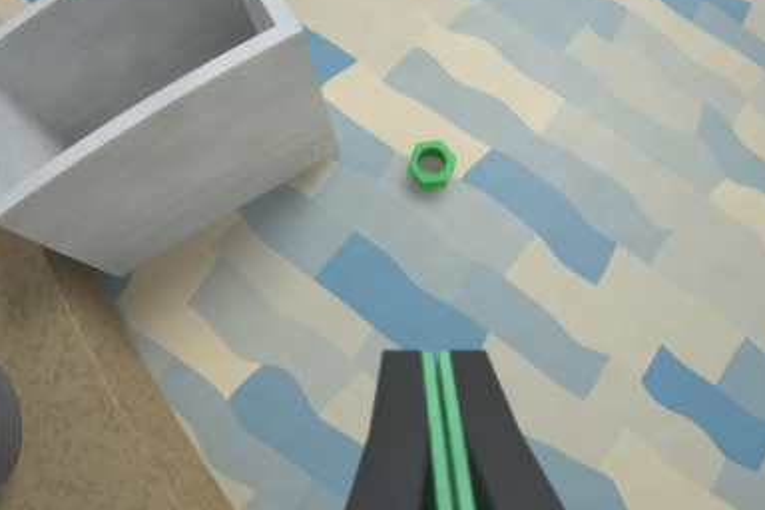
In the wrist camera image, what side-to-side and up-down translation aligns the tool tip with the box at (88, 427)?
Left: 3.9 inches and down: 2.7 inches.
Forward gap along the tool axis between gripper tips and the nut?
5.6 inches.
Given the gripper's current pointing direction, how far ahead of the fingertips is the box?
2.0 inches.
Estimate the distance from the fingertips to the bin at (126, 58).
7.0 inches.
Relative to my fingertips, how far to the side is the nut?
Right: 0.5 inches.
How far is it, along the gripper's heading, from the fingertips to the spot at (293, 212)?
5.2 inches.
